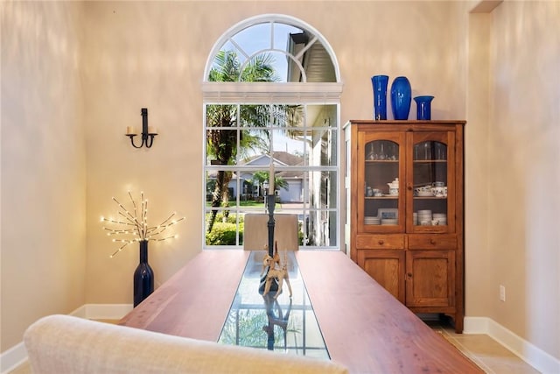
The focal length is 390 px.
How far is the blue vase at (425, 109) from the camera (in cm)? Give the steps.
Edges: (423, 95), (423, 120)
Actual span ≈ 20.6 cm
Span in pixels = 120 − 95 = 25 px
Depth = focal length × actual span ÷ span in pixels = 390 × 20.6 ÷ 25 = 321.4 cm
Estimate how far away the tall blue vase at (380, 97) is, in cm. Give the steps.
Edges: (379, 74), (379, 120)
Actual span ≈ 37.6 cm
Span in pixels = 120 − 74 = 46 px
Depth = focal length × actual span ÷ span in pixels = 390 × 37.6 ÷ 46 = 318.8 cm
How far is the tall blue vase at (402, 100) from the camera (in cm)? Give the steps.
Edges: (401, 76), (401, 120)
Actual span ≈ 36.1 cm
Span in pixels = 120 − 76 = 44 px
Depth = focal length × actual span ÷ span in pixels = 390 × 36.1 ÷ 44 = 320.0 cm
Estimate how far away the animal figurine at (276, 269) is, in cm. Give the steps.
Edges: (276, 241), (291, 297)
Actual span ≈ 23.2 cm
Span in pixels = √((291 − 276)² + (297 − 241)²) = 58 px
Depth = focal length × actual span ÷ span in pixels = 390 × 23.2 ÷ 58 = 156.0 cm
